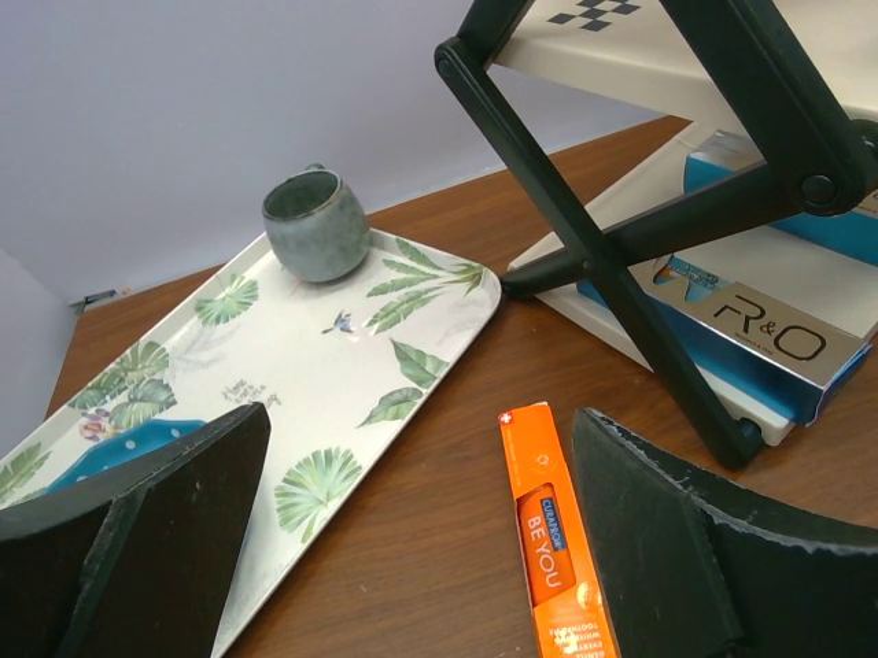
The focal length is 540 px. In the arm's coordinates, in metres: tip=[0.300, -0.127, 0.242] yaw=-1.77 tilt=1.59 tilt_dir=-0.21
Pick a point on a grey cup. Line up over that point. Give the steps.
Grey cup: at (316, 218)
Going straight down, the gripper lands at: (520, 631)
Gap right in the image ≈ -0.137 m
Gap up in the image ≈ 0.316 m
Image right, in the arm's axes = (cos(yaw), sin(yaw)) = (cos(-1.77), sin(-1.77)) = (-0.198, -0.980)
Image up, in the arm's axes = (-sin(yaw), cos(yaw)) = (0.980, -0.198)
Move = gap right * image right + gap up * image up = -0.137 * (-0.198, -0.980) + 0.316 * (0.980, -0.198) = (0.337, 0.072) m
Target = tip + move = (0.300, -0.127) + (0.337, 0.072) = (0.637, -0.055) m
Distance to move = sqrt(0.337^2 + 0.072^2) = 0.345 m
Lined up before the move (within 0.02 m)? 0.345 >= 0.02, so no
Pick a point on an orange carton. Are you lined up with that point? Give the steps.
Orange carton: at (571, 620)
Going straight down, the gripper lands at: (520, 631)
Gap right in the image ≈ 0.030 m
Gap up in the image ≈ -0.004 m
Image right, in the arm's axes = (cos(yaw), sin(yaw)) = (cos(-1.77), sin(-1.77)) = (-0.198, -0.980)
Image up, in the arm's axes = (-sin(yaw), cos(yaw)) = (0.980, -0.198)
Move = gap right * image right + gap up * image up = 0.030 * (-0.198, -0.980) + (-0.004) * (0.980, -0.198) = (-0.010, -0.029) m
Target = tip + move = (0.300, -0.127) + (-0.010, -0.029) = (0.290, -0.156) m
Distance to move = sqrt((-0.010)^2 + (-0.029)^2) = 0.031 m
Lined up (within 0.02 m)? 0.031 >= 0.02, so no
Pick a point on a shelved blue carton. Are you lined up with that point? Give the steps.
Shelved blue carton: at (773, 350)
Going straight down, the gripper lands at: (520, 631)
Gap right in the image ≈ 0.172 m
Gap up in the image ≈ 0.122 m
Image right, in the arm's axes = (cos(yaw), sin(yaw)) = (cos(-1.77), sin(-1.77)) = (-0.198, -0.980)
Image up, in the arm's axes = (-sin(yaw), cos(yaw)) = (0.980, -0.198)
Move = gap right * image right + gap up * image up = 0.172 * (-0.198, -0.980) + 0.122 * (0.980, -0.198) = (0.086, -0.193) m
Target = tip + move = (0.300, -0.127) + (0.086, -0.193) = (0.386, -0.320) m
Distance to move = sqrt(0.086^2 + (-0.193)^2) = 0.211 m
Lined up (within 0.02 m)? 0.211 >= 0.02, so no
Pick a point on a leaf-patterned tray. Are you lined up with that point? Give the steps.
Leaf-patterned tray: at (343, 359)
Going straight down, the gripper lands at: (520, 631)
Gap right in the image ≈ -0.131 m
Gap up in the image ≈ 0.219 m
Image right, in the arm's axes = (cos(yaw), sin(yaw)) = (cos(-1.77), sin(-1.77)) = (-0.198, -0.980)
Image up, in the arm's axes = (-sin(yaw), cos(yaw)) = (0.980, -0.198)
Move = gap right * image right + gap up * image up = -0.131 * (-0.198, -0.980) + 0.219 * (0.980, -0.198) = (0.241, 0.085) m
Target = tip + move = (0.300, -0.127) + (0.241, 0.085) = (0.541, -0.042) m
Distance to move = sqrt(0.241^2 + 0.085^2) = 0.256 m
Lined up (within 0.02 m)? 0.256 >= 0.02, so no
